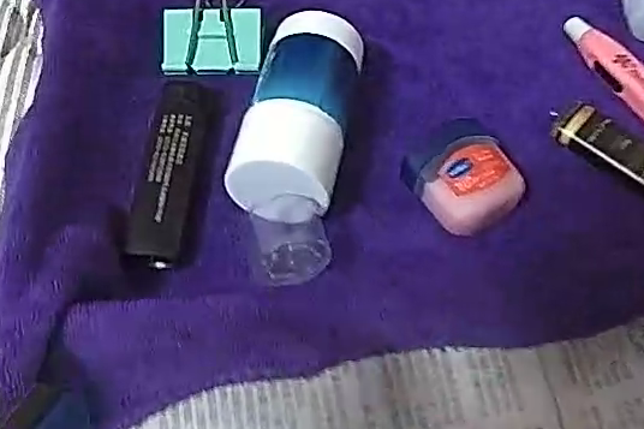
Would the small lip-balm jar at (465,174) make it through a 70 mm-wide passage?
1) Yes
2) No
1
Pick the nearer of the small lip-balm jar at (465,174) and the teal binder clip at (212,39).
1) the small lip-balm jar
2) the teal binder clip
1
Between the small lip-balm jar at (465,174) and the teal binder clip at (212,39), how far is it?
1) 56 mm
2) 266 mm
3) 122 mm
4) 26 mm
3
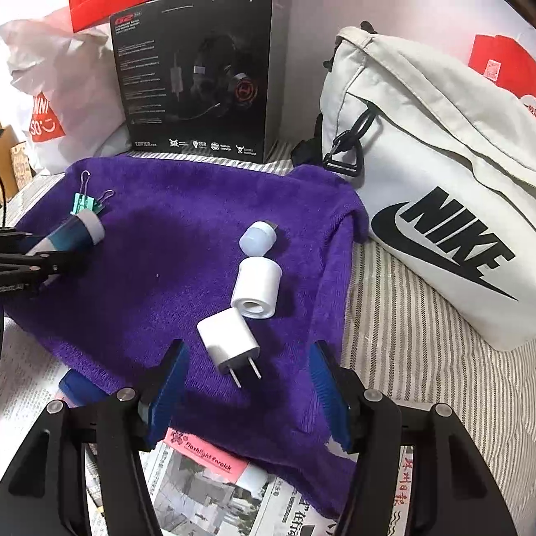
Between the white Nike bag at (437,136) and the white roll at (259,278), how far is it?
1) 92 mm
2) 176 mm
2
